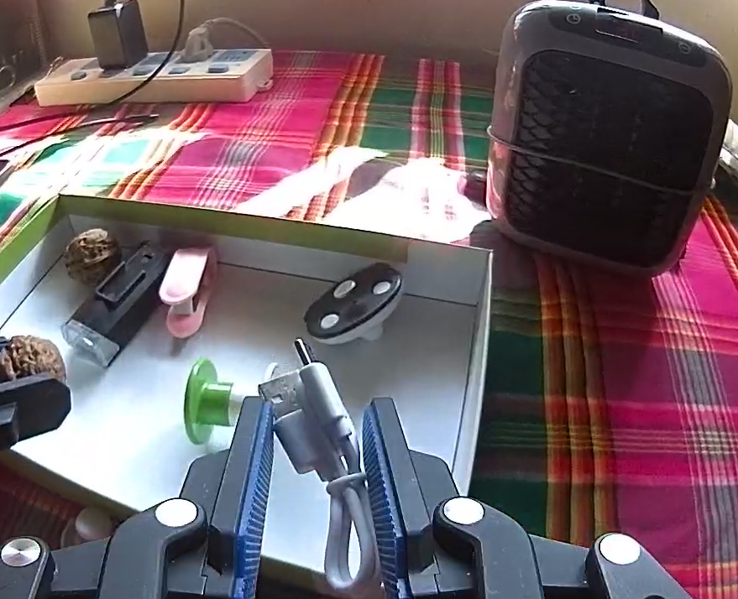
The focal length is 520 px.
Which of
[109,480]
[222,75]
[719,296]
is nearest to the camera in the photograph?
[109,480]

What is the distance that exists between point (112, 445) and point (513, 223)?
0.218 metres

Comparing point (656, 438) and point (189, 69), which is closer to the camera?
point (656, 438)

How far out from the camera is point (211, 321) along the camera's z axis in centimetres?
23.5

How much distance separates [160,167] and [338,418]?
0.286 meters

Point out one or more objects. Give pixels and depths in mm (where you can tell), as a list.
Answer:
- grey heater [605,139]: 211 mm
- looped white USB cable [346,530]

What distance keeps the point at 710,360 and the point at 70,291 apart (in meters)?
0.340

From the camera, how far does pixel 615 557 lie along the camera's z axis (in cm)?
6.8

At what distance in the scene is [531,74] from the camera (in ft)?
0.686

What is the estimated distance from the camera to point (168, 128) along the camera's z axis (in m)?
0.373

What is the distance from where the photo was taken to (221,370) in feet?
0.708

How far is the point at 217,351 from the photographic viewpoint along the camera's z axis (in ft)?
0.731

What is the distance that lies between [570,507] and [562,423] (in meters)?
0.038

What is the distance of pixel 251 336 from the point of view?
0.229m

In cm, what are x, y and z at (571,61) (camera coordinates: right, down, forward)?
(9.1, -10.2, 19.7)

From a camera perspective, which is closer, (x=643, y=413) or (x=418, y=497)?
(x=418, y=497)

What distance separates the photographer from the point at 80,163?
0.345 metres

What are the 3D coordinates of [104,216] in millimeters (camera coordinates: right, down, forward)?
(-146, -46, 257)
